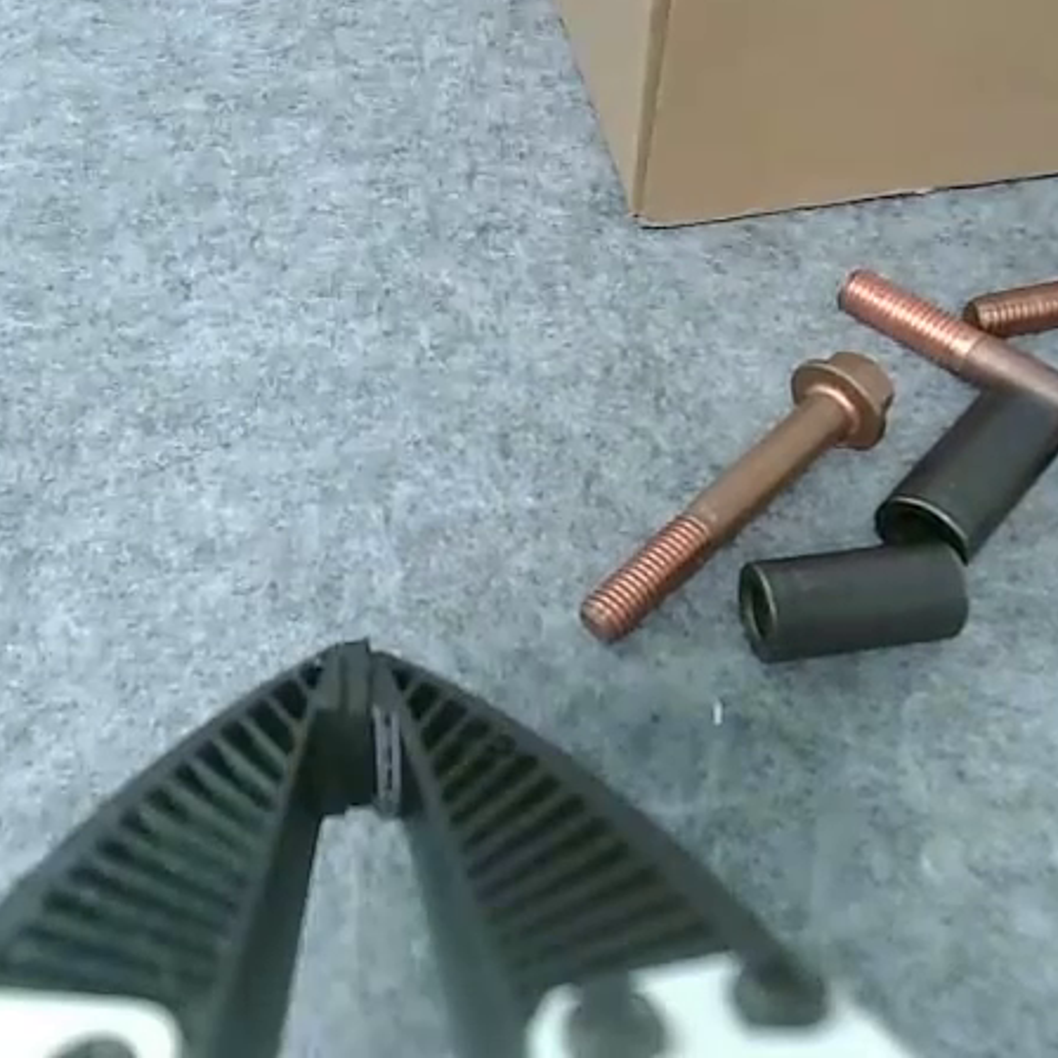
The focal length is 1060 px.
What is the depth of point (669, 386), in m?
0.222
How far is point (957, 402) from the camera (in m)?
0.216
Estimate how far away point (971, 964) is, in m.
0.163
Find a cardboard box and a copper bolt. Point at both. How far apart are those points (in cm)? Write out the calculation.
Cardboard box: pixel (773, 67), depth ≈ 21.0 cm
Copper bolt: pixel (841, 395), depth ≈ 20.3 cm
Offset in the image plane ≈ 6.6 cm
Depth offset = 21.0 − 20.3 = 0.7 cm
Straight-line distance = √(offset in the image plane² + depth offset²) = √(6.6² + 0.7²) = 6.6 cm
